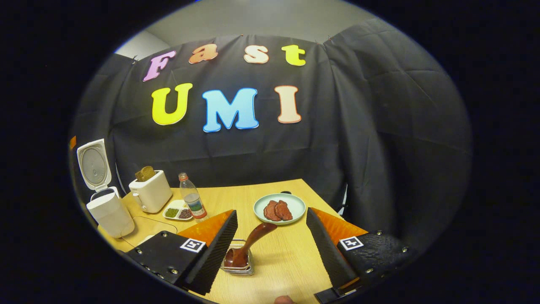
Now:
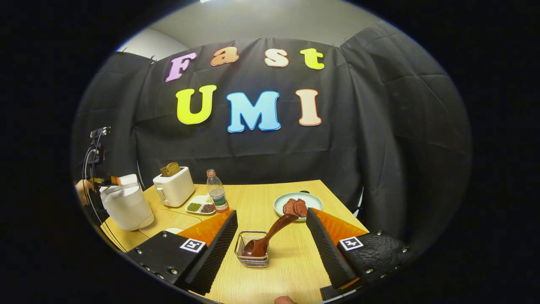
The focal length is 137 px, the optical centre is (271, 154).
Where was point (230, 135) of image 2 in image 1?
[207, 135]
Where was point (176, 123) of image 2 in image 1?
[152, 124]
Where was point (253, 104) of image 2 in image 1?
[229, 102]
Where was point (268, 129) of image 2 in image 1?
[245, 128]
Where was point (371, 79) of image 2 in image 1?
[353, 75]
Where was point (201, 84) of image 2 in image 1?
[178, 82]
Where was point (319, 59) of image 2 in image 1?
[300, 55]
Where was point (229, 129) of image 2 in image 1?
[205, 129]
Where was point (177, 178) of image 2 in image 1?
[152, 183]
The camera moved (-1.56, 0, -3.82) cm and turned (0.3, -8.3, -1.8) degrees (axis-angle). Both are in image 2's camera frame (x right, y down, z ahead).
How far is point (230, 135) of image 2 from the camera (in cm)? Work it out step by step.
In image 1: (207, 135)
Lens distortion: small
Corrected for the turn = (207, 135) rotated by (-0.3, 8.3, 1.8) degrees = (230, 135)
Shift in x = 230 - 230 = 0 px, too small to triangulate
Estimated depth ≈ 87.6 cm
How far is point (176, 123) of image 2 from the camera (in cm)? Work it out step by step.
In image 1: (152, 124)
Lens distortion: too large to triangulate
Estimated depth ≈ 81.2 cm
